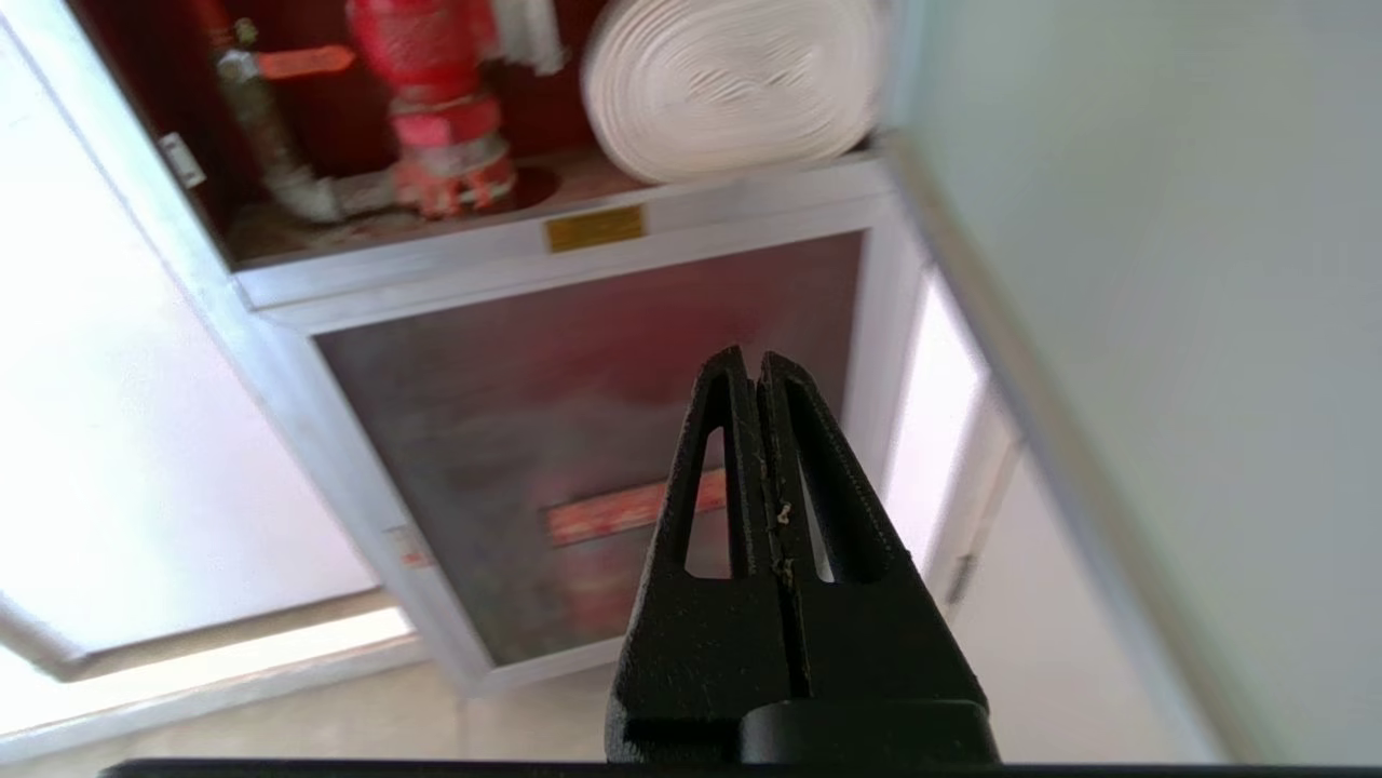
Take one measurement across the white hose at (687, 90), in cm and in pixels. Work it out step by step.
True size ≈ 26.6 cm
Edges: (584, 90), (877, 90)
Size in pixels = 877 - 584 = 293 px
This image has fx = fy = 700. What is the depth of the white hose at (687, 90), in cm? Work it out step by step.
Depth = focal length * true size / size in pixels = 700 * 26.6 / 293 = 63.5 cm
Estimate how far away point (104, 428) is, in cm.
91.3
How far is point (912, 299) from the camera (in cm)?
78.9
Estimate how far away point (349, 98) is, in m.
0.667
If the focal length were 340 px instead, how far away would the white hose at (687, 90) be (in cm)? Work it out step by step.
Depth = focal length * true size / size in pixels = 340 * 26.6 / 293 = 30.9 cm
